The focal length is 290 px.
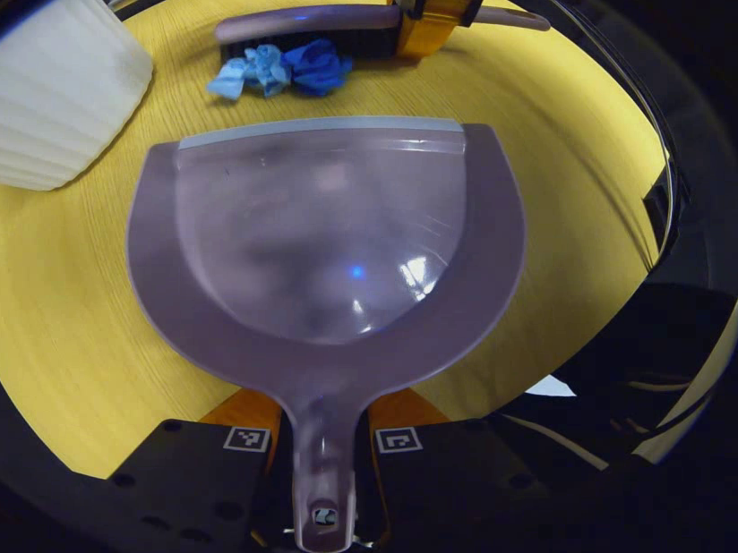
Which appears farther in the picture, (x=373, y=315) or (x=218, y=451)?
(x=373, y=315)

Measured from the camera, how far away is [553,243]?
0.611 feet

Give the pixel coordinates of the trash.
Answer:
(279,70)

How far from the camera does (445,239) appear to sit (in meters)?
0.155

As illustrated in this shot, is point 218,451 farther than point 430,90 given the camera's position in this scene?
No

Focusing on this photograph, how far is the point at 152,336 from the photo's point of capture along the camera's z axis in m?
0.142

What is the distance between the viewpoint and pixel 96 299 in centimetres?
13.4

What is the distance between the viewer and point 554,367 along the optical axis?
0.186 meters

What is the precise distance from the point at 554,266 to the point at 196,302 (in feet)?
0.782

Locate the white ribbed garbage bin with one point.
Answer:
[37,112]

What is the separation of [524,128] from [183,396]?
34.8cm

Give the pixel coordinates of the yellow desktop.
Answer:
[46, 295]

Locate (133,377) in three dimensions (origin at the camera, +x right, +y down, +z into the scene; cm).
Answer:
(-15.8, 8.4, 13.7)

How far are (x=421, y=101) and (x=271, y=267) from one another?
0.560 feet

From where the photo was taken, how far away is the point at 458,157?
0.155m

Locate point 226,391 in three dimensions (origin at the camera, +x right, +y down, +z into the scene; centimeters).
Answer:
(-8.5, 8.3, 14.9)

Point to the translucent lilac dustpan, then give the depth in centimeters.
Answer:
(323, 232), 14.7 centimeters

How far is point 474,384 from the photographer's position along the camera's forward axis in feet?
0.570

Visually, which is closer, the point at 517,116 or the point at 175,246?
the point at 175,246

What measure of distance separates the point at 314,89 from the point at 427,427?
0.726 feet

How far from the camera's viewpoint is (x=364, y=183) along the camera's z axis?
0.149 m
